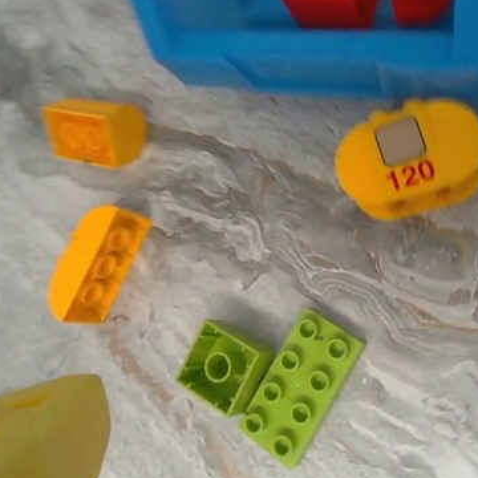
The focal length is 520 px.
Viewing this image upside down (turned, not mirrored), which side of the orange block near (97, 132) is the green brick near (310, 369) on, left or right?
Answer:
Left.
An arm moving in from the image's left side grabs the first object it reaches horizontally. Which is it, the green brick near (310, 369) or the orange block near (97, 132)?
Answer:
The orange block.
